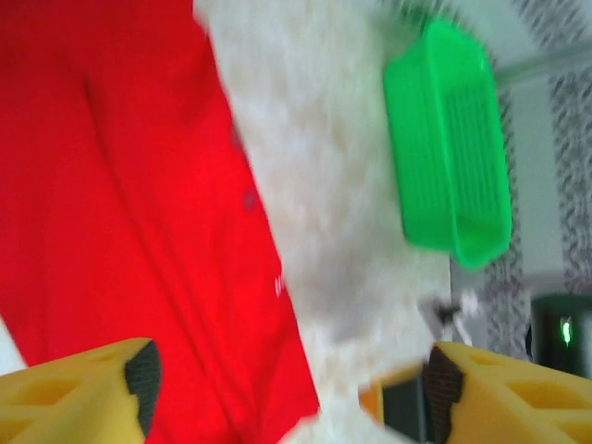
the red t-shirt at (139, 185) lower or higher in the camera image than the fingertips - Higher.
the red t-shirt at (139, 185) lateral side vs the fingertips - Left.
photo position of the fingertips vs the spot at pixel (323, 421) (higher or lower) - Higher.
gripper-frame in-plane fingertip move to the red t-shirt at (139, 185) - Left 4.8 inches, down 1.0 inches.
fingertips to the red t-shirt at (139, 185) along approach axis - 8.0 inches.
